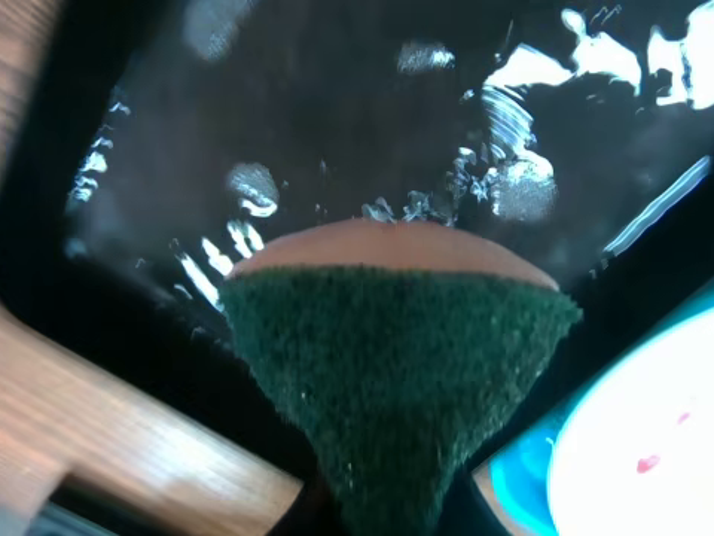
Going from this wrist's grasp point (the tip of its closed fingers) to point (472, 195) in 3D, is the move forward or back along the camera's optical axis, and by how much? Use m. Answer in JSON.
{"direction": "forward", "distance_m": 0.073}

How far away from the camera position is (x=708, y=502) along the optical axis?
21.3 cm

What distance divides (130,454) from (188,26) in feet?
0.702

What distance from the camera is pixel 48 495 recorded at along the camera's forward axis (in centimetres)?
28.4

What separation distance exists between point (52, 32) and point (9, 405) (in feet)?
0.680

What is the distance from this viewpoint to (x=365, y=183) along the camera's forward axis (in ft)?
0.564

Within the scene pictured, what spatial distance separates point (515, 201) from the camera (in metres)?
0.167

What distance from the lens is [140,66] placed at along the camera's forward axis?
0.165 m

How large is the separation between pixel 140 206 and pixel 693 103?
19.5 centimetres

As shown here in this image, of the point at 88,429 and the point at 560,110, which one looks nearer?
the point at 560,110

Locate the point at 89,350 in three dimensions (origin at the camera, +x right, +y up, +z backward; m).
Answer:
(-0.096, -0.030, -0.180)

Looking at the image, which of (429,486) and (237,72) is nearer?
(429,486)

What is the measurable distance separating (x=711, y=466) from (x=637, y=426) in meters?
0.042

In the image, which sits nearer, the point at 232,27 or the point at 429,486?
the point at 429,486

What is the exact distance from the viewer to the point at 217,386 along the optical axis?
200mm

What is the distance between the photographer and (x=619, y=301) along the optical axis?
6.40 inches

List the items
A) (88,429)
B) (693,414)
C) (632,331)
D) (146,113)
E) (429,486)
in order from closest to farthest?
(429,486) < (632,331) < (146,113) < (693,414) < (88,429)

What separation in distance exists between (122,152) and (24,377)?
140 mm

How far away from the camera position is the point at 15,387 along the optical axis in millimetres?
249

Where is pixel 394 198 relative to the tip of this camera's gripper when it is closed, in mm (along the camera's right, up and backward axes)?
(8, 59, -78)

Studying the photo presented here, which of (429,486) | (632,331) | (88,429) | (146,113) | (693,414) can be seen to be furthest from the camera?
(88,429)

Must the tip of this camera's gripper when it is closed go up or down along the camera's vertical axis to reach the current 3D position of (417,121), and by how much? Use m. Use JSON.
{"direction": "up", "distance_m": 0.083}

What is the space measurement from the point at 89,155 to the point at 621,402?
0.755ft

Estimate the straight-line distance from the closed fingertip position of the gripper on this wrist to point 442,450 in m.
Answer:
0.027

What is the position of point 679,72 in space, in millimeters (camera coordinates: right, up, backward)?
(99, 60, -141)

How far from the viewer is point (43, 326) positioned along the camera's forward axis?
6.92 inches

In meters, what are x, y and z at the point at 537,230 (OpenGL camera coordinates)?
(0.065, 0.014, -0.170)
